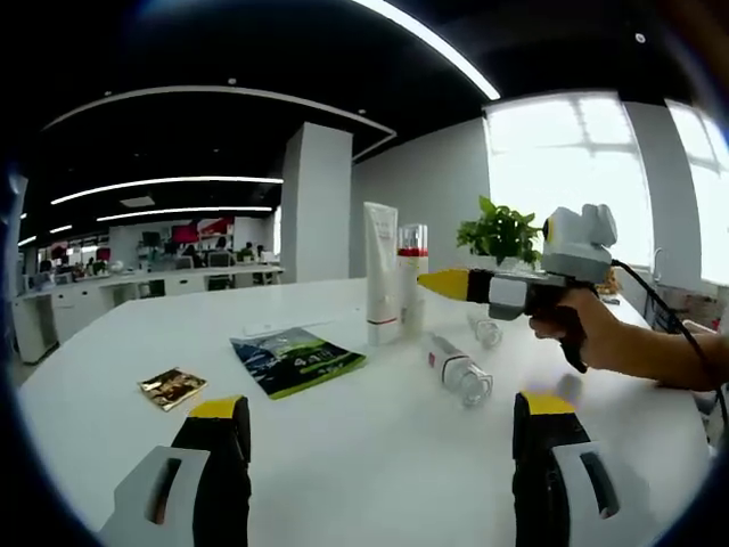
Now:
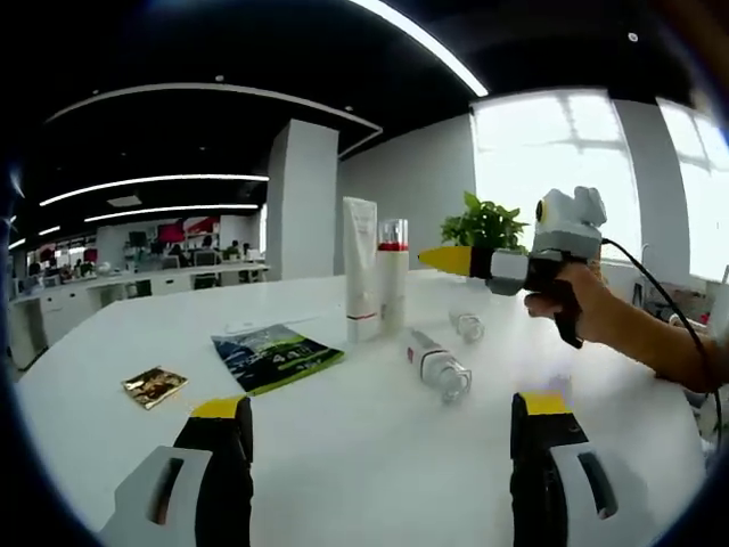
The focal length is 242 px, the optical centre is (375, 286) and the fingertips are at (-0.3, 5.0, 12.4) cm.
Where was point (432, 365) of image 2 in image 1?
[454, 370]
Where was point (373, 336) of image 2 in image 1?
[393, 340]
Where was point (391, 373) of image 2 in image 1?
[412, 377]
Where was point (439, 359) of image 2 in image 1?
[461, 364]
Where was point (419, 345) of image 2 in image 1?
[441, 351]
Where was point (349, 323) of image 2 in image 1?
[369, 327]
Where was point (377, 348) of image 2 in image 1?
[398, 351]
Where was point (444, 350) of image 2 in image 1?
[465, 355]
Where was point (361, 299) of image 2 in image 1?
[383, 303]
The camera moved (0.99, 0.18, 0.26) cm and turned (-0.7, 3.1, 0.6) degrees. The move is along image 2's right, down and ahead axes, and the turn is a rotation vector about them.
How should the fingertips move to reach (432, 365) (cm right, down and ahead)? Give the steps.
Same point in image 1: (454, 370)
Lens distortion: small
Corrected for the turn = (454, 370) rotated by (0.7, -3.1, -0.6) degrees = (440, 365)
Shift in x = 440 − 432 = 8 px, too small to triangulate
Estimated depth ≈ 19.9 cm
Right of the camera ≈ 4.9 cm
Down from the camera ≈ 6.8 cm
From the fingertips = (right, down, depth) − fingertips = (4.9, 6.8, 19.9) − (-0.3, 5.0, 12.4) = (5.2, 1.8, 7.5) cm
Between the fingers? no
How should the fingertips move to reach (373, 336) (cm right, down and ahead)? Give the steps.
Same point in image 1: (393, 340)
Lens distortion: small
Corrected for the turn = (393, 340) rotated by (0.7, -3.1, -0.6) degrees = (380, 337)
Shift in x = 380 − 373 = 7 px, too small to triangulate
Estimated depth ≈ 32.4 cm
Right of the camera ≈ -0.4 cm
Down from the camera ≈ 6.8 cm
From the fingertips = (right, down, depth) − fingertips = (-0.4, 6.8, 32.4) − (-0.3, 5.0, 12.4) = (-0.1, 1.8, 20.0) cm
Between the fingers? no
